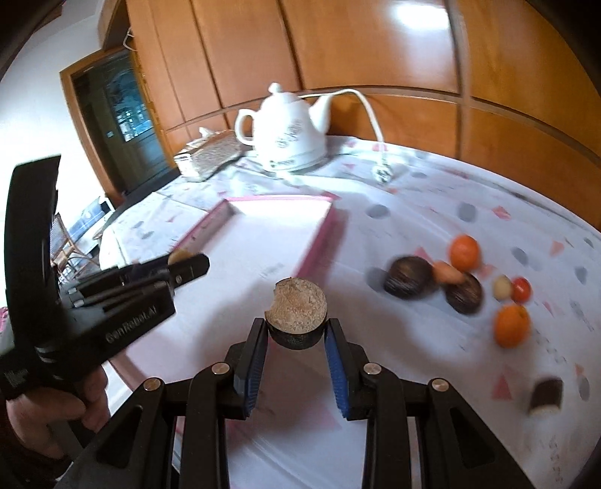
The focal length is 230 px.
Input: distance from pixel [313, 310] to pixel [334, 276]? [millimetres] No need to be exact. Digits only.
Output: 119
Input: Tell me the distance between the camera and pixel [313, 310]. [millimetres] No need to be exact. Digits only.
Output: 115
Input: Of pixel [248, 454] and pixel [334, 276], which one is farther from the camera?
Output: pixel [334, 276]
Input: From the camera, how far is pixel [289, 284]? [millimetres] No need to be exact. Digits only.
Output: 126
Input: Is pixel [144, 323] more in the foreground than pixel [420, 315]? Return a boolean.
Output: True
